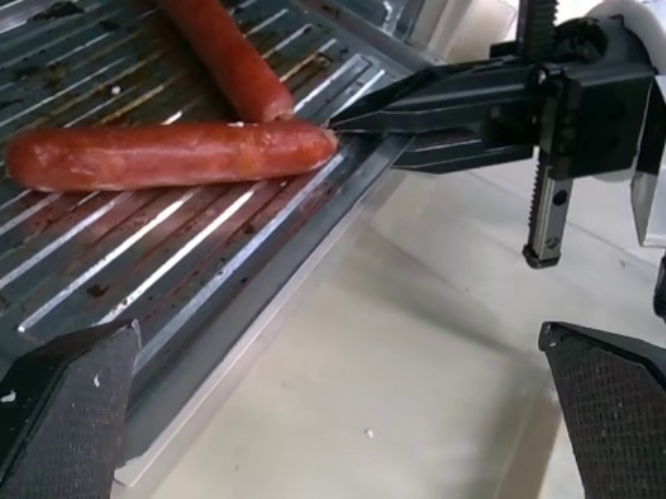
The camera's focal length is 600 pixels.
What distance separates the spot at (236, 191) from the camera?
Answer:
0.206 metres
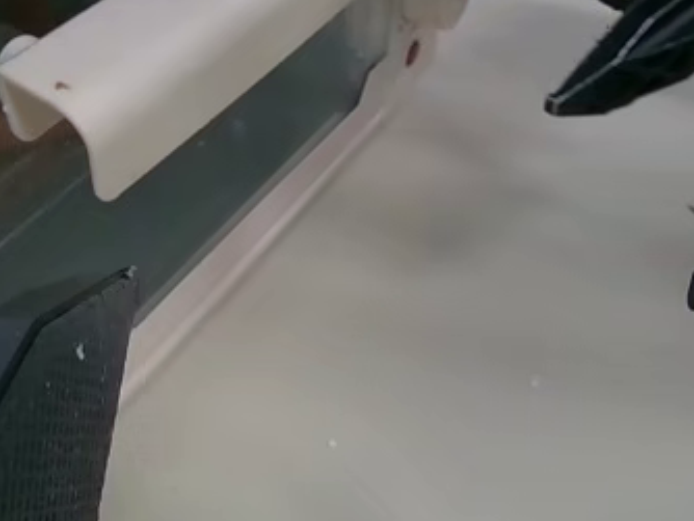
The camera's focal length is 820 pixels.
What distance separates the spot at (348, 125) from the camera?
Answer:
0.344 metres
